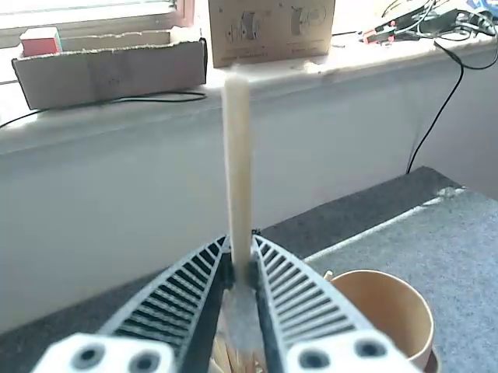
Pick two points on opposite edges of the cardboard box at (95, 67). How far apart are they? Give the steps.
Physical span ≈ 18.2 cm
Endpoints: (18, 78), (205, 53)
Span in pixels = sqrt((205 - 18)^2 + (78 - 53)^2) = 189 px
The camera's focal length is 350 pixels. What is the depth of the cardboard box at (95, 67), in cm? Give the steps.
Depth = focal length * physical span / span in pixels = 350 * 18.2 / 189 = 33.7 cm
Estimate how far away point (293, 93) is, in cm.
49.2
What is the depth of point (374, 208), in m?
0.625
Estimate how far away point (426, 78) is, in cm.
61.3
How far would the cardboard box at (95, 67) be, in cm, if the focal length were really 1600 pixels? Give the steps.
Depth = focal length * physical span / span in pixels = 1600 * 18.2 / 189 = 154.1 cm
